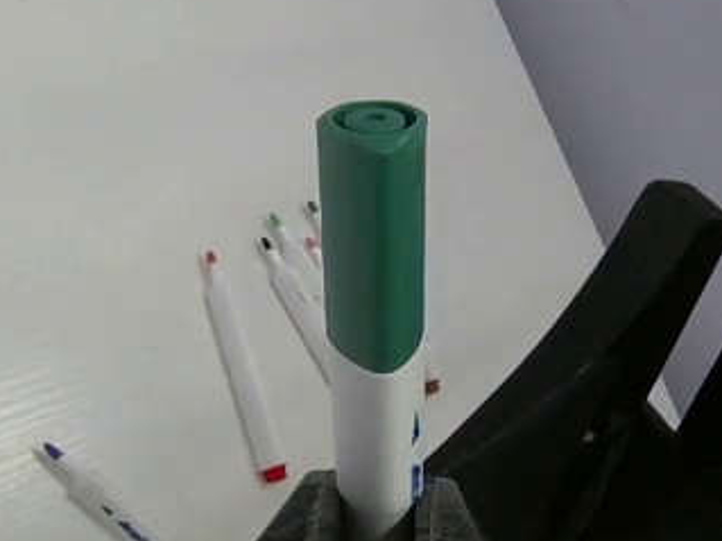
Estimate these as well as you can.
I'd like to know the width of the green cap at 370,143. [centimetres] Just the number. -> 1.2
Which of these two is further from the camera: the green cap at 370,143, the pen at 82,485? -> pen
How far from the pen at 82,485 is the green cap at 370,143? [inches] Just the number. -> 10.9
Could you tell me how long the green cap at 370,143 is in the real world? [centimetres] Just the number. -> 3.3
